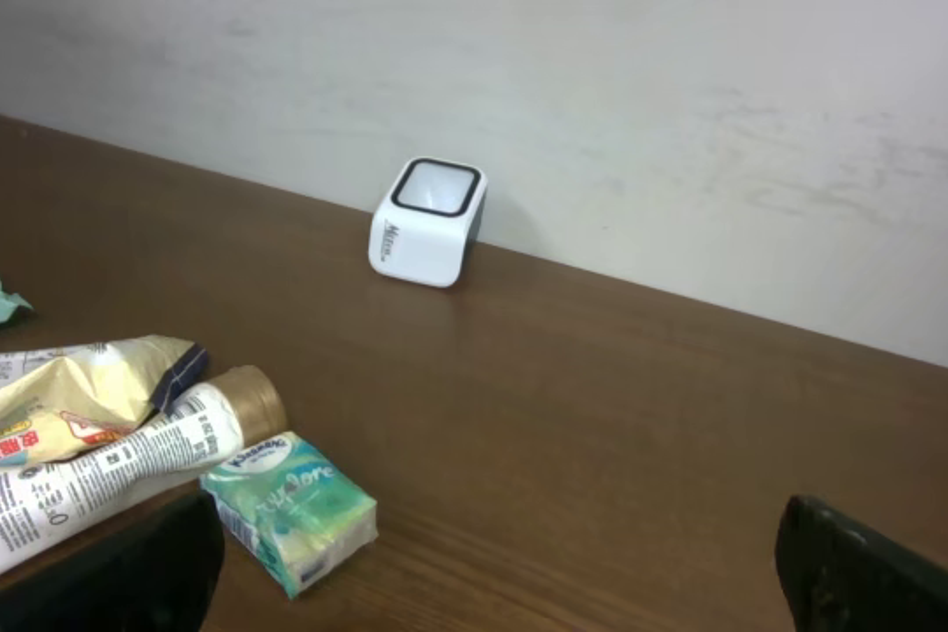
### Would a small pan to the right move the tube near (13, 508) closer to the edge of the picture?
Yes.

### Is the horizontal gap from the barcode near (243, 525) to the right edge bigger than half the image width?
Yes.

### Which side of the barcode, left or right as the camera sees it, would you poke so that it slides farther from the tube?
Left.

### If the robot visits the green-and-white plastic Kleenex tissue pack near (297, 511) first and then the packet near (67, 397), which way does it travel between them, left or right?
Left.

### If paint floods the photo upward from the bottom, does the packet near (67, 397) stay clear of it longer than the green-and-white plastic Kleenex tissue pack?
Yes.

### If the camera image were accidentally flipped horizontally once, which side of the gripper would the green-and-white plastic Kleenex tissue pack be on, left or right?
Right.

